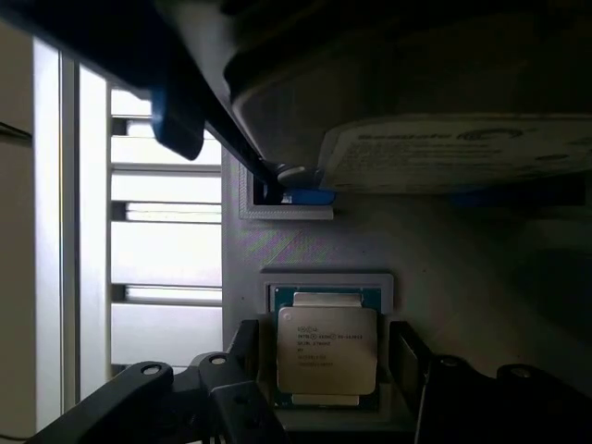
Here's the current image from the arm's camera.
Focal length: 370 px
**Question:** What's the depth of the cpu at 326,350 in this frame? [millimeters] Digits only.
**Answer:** 149

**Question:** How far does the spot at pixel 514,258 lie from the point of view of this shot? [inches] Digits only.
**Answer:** 6.3

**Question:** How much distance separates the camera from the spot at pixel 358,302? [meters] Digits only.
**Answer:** 0.151

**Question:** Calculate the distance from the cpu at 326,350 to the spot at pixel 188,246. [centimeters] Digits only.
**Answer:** 7.8

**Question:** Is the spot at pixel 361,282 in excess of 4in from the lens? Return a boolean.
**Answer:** True

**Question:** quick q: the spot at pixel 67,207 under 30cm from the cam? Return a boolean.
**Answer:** True

